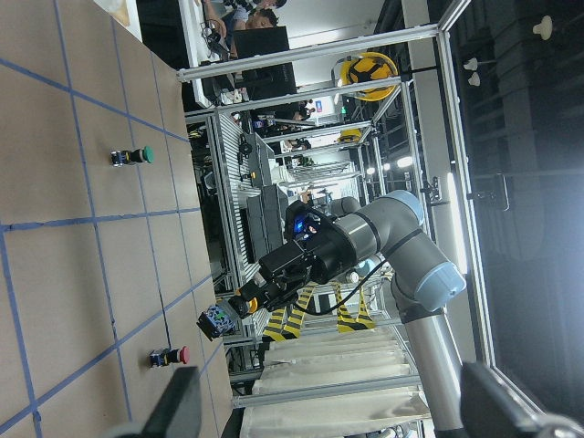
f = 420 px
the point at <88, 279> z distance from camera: 74.0 cm
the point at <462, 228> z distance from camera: 145.9 cm
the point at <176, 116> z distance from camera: 138.4 cm
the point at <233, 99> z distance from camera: 247.6 cm
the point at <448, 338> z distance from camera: 71.3 cm
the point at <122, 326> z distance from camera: 83.1 cm
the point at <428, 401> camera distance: 71.1 cm
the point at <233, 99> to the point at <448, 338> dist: 207.7 cm
